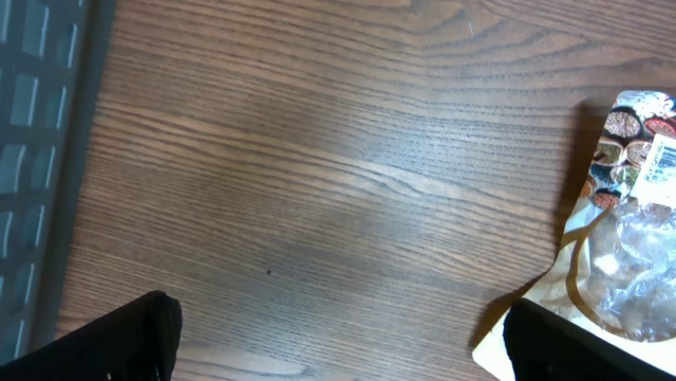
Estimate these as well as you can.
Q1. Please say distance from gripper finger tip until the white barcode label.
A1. That's about 8.7 in.

